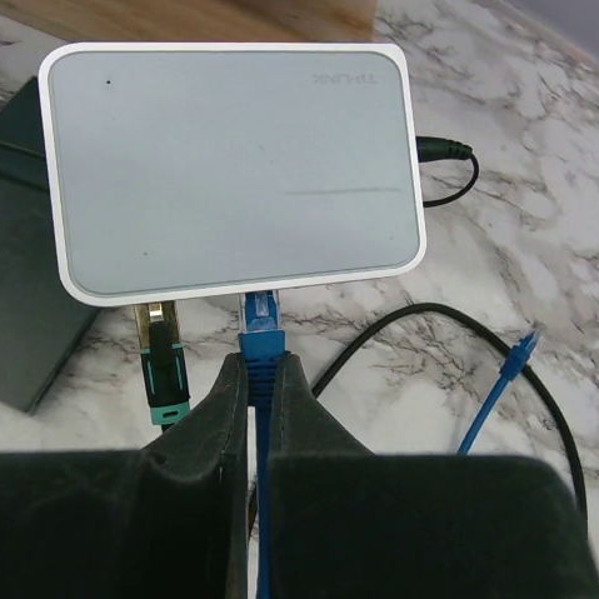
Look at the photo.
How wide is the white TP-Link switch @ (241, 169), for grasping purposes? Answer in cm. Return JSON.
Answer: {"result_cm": 7.1}
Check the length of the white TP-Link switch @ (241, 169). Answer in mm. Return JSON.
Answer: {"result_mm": 104}
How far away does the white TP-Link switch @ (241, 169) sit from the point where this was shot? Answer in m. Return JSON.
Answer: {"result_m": 0.137}
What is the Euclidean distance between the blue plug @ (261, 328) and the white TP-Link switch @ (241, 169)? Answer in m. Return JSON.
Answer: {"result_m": 0.045}
